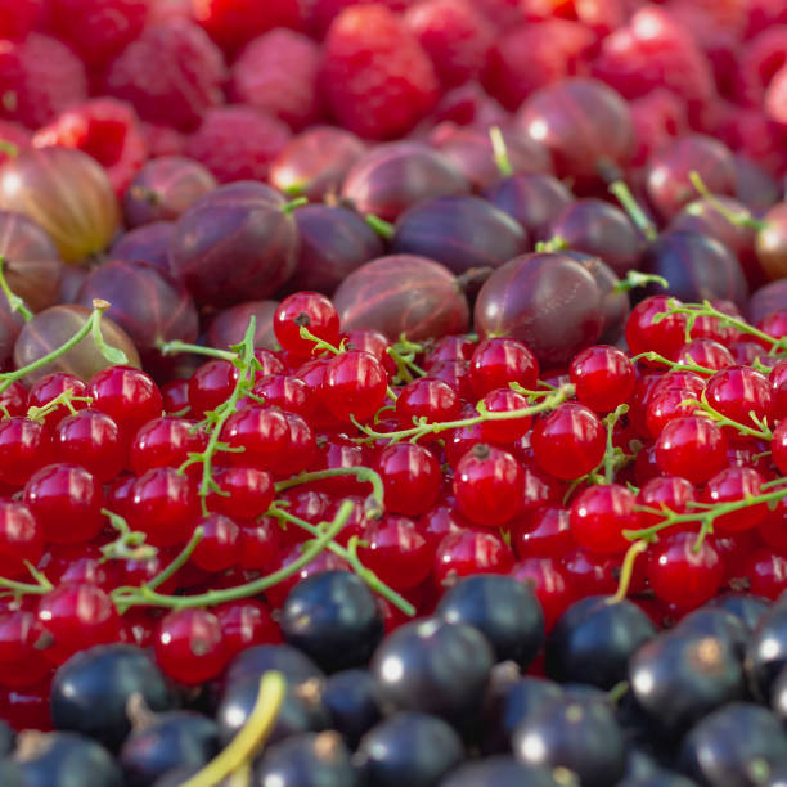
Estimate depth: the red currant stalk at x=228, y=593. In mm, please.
149 millimetres
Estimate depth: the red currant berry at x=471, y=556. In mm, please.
159 millimetres
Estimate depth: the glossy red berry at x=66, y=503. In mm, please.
160 millimetres
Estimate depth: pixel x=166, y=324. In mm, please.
216 millimetres
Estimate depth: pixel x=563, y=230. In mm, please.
234 millimetres
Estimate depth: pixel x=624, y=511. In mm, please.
160 millimetres
